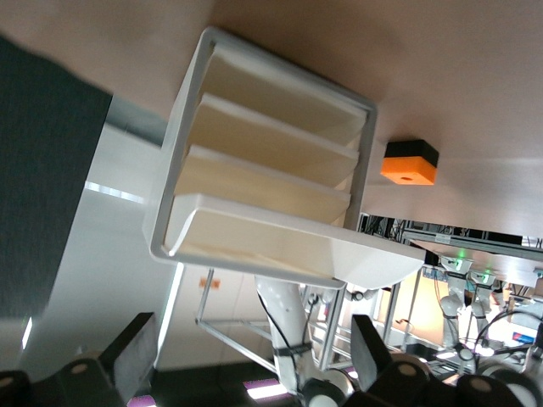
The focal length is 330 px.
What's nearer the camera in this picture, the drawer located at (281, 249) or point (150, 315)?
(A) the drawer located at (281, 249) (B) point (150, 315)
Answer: B
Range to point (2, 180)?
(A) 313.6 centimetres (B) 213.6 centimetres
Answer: B
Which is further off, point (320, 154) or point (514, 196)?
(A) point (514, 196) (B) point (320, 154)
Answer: A
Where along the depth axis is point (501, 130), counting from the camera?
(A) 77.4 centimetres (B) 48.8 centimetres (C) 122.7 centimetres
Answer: B
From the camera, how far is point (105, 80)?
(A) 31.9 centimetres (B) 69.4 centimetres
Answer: B
